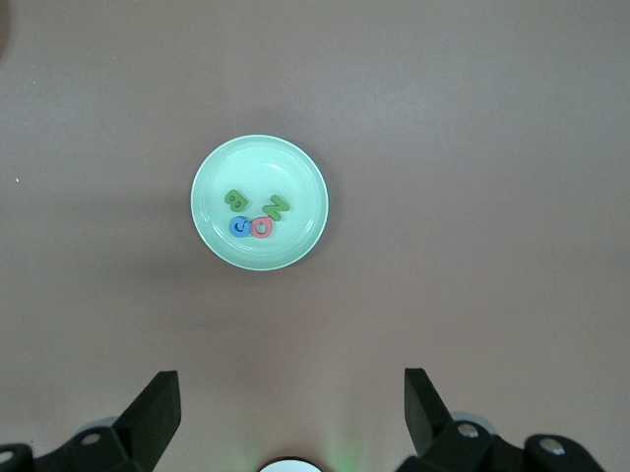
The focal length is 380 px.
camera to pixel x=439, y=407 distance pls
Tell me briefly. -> Depth: 117 mm.
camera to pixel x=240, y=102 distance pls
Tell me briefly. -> Depth: 541 mm.
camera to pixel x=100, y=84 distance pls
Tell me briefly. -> Depth: 532 mm.
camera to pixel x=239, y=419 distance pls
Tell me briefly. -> Depth: 662 mm.
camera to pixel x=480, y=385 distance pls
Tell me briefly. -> Depth: 652 mm.
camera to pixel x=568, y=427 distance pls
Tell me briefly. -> Depth: 674 mm.
